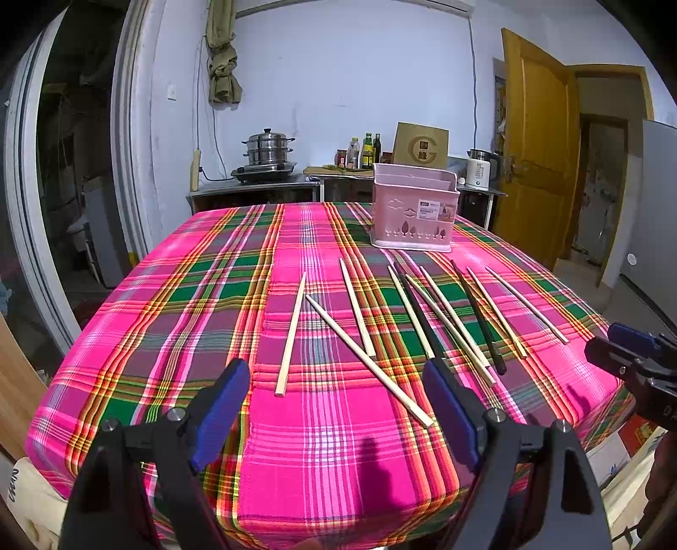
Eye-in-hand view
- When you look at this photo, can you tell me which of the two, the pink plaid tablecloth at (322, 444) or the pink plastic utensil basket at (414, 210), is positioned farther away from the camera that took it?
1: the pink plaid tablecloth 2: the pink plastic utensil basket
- 2
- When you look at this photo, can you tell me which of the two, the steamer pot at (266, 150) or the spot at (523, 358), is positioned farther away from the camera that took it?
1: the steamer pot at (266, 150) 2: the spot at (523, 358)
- 1
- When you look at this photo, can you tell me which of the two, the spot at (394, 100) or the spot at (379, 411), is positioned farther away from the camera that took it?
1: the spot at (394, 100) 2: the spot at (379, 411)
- 1
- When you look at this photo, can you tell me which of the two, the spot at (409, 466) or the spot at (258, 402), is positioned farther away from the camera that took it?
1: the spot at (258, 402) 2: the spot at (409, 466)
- 1
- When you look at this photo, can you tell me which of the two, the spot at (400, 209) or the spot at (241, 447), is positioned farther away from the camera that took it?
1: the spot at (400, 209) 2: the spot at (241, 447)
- 1
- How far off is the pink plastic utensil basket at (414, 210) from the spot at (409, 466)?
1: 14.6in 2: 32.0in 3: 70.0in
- 1
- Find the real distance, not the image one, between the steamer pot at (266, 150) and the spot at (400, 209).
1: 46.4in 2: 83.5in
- 1
